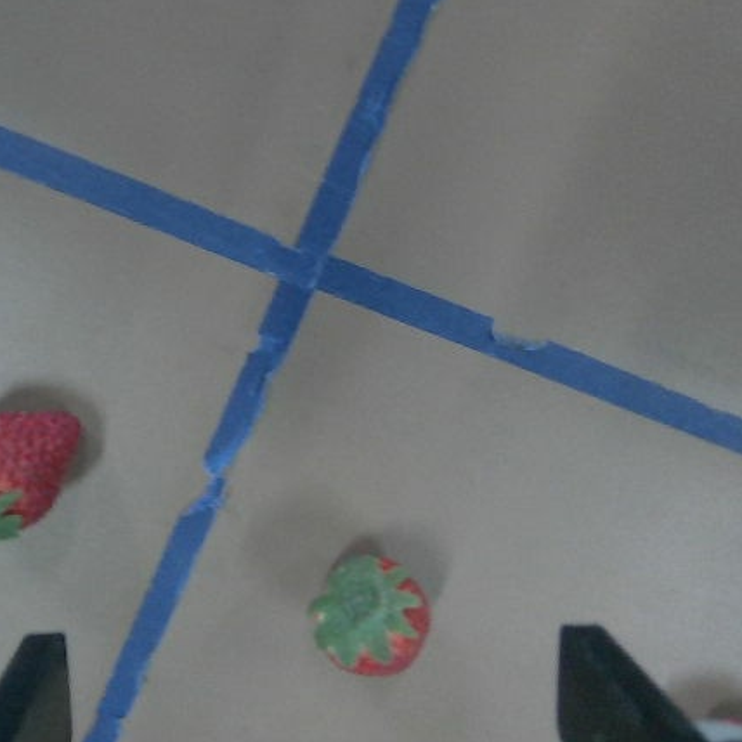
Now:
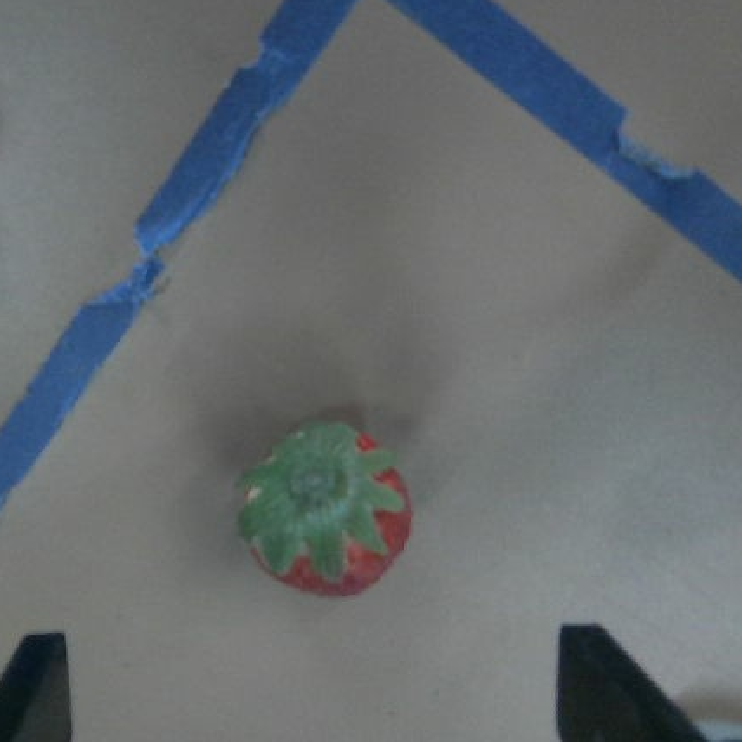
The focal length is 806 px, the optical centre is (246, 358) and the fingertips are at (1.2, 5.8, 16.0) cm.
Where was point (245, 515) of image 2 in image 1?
[318, 633]
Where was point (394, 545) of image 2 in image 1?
[422, 629]
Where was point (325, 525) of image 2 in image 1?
[373, 627]
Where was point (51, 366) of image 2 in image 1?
[164, 562]
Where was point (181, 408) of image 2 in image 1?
[257, 569]
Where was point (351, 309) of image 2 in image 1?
[354, 477]
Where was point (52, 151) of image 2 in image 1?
[141, 426]
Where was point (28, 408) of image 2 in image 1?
[154, 594]
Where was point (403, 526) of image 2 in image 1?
[424, 615]
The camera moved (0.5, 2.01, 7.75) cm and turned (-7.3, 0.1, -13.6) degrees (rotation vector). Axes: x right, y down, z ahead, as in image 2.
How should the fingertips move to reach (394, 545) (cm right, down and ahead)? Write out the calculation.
Same point in image 1: (422, 629)
Lens distortion: small
With the camera's turn undone = (422, 629) rotated by (7.3, -0.1, 13.6) degrees = (360, 552)
Parallax in x = 360 - 394 = -34 px
Pixels from centre = 360 - 246 = 114 px
Depth = (focal length * move right - pixels from centre * move ahead) / parallax = (806 * 0.5 - 114 * 7.75) / (-34) = (403 - 883.5) / (-34) = -480.5 / (-34) = 14.1 cm
Right of the camera = (x - centre x) * depth / focal length = (394 - 246) * 14.1 / 806 = 2.6 cm
Down from the camera = (y - centre y) * depth / focal length = (545 - 358) * 14.1 / 806 = 3.3 cm
From the fingertips = (right, down, depth) - fingertips = (2.6, 3.3, 14.1) - (1.2, 5.8, 16.0) = (1.4, -2.5, -1.9) cm
Between the fingers? no
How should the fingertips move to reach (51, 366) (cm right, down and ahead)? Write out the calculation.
Same point in image 1: (164, 562)
Lens distortion: small
With the camera's turn undone = (164, 562) rotated by (7.3, -0.1, 13.6) degrees = (132, 432)
Parallax in x = 132 - 51 = 81 px
Pixels from centre = 132 - 246 = -114 px
Depth = (focal length * move right - pixels from centre * move ahead) / parallax = (806 * 0.5 - (-114) * 7.75) / 81 = (403 - (-883.5)) / 81 = 1286.5 / 81 = 15.9 cm
Right of the camera = (x - centre x) * depth / focal length = (51 - 246) * 15.9 / 806 = -3.8 cm
Down from the camera = (y - centre y) * depth / focal length = (366 - 358) * 15.9 / 806 = 0.2 cm
From the fingertips = (right, down, depth) - fingertips = (-3.8, 0.2, 15.9) - (1.2, 5.8, 16.0) = (-5.0, -5.6, -0.1) cm
Between the fingers? no
